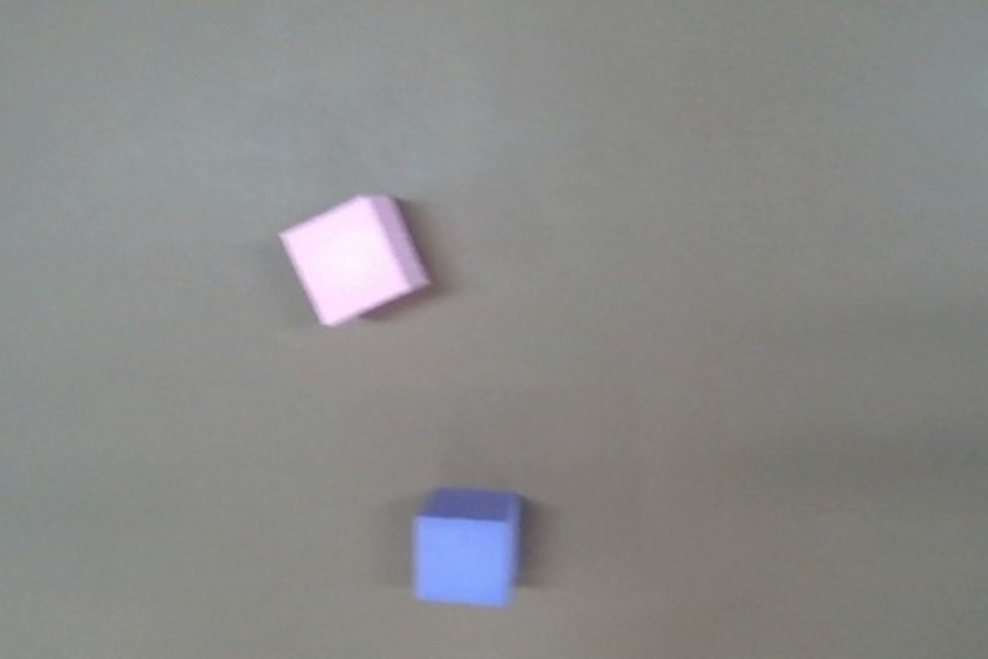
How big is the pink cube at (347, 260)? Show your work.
Real size ≈ 7.5 cm
Edges: (302, 281), (408, 234)
Size in the image = sqrt((408 - 302)^2 + (281 - 234)^2) = 116 px
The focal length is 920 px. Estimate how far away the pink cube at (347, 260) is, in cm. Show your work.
Depth = focal length * real size / size in the image = 920 * 7.5 / 116 = 59.5 cm
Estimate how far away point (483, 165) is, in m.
0.60
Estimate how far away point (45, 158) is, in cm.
63.6
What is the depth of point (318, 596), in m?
0.68
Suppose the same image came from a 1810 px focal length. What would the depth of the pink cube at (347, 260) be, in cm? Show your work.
Depth = focal length * real size / size in the image = 1810 * 7.5 / 116 = 117.0 cm
